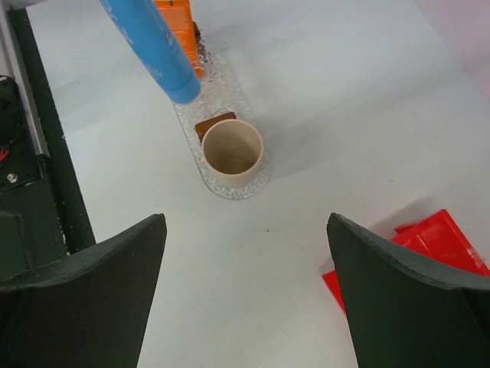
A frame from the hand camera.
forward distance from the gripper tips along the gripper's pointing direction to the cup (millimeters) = 241
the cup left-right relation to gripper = left
